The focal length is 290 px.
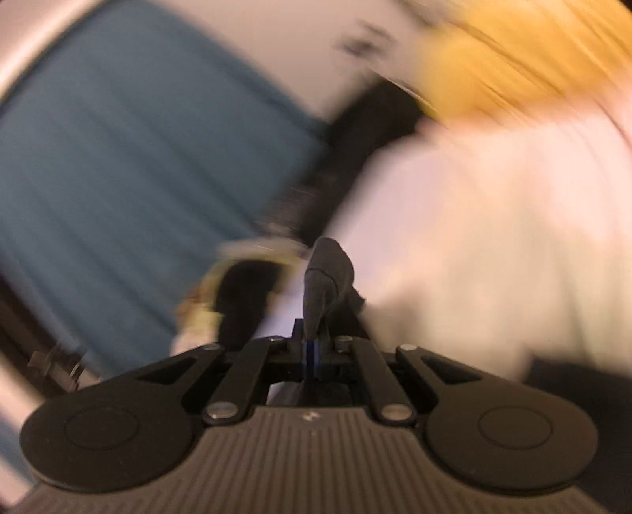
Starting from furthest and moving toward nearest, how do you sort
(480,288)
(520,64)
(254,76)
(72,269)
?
(254,76), (72,269), (520,64), (480,288)

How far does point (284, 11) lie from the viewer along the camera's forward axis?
0.900m

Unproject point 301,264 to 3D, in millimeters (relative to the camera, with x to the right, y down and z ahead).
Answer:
(-38, 29, 985)

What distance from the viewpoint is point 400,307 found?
24.0 cm

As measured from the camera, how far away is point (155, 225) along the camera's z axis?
4.029ft

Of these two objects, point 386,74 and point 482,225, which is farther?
point 386,74

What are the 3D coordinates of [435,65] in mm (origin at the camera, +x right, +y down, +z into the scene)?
(217, -335, 411)

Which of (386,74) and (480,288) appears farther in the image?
(386,74)

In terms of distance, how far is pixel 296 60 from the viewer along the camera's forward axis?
1.151 metres

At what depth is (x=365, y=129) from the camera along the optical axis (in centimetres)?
82.4

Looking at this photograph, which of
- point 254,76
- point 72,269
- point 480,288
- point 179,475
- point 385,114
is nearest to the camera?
point 179,475

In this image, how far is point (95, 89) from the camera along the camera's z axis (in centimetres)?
102.9

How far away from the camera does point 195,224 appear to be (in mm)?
1305

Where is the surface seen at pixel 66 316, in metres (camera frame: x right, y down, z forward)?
(-1.178, 0.293, 1.017)

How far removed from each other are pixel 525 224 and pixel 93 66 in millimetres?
1867

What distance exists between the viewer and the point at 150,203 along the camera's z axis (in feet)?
3.981

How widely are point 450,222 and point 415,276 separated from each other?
63mm

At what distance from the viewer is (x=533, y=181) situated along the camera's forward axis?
0.193 metres

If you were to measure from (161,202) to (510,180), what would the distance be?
135.9 cm

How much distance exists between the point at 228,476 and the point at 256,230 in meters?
1.425

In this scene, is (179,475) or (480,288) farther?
(480,288)

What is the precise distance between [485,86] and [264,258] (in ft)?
2.785

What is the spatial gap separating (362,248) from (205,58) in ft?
5.031
